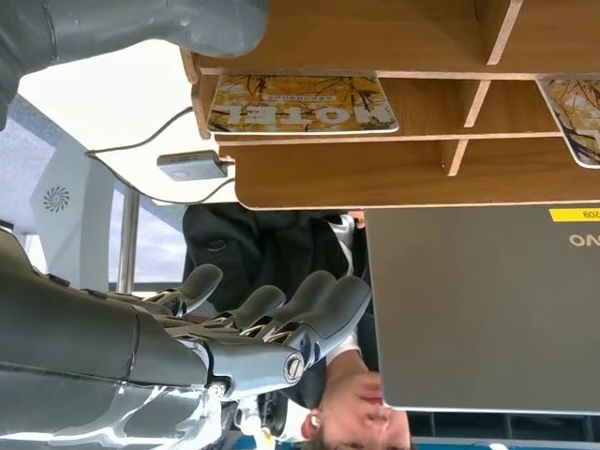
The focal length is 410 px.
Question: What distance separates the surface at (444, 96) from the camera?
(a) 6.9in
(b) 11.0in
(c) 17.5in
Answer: (a)

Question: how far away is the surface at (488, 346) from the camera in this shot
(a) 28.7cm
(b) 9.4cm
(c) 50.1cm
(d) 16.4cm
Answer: (a)

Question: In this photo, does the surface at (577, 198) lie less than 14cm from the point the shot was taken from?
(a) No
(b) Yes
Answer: (a)

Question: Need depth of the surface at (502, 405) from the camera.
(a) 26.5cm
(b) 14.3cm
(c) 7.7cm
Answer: (a)

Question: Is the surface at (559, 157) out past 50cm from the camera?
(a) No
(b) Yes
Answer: (a)

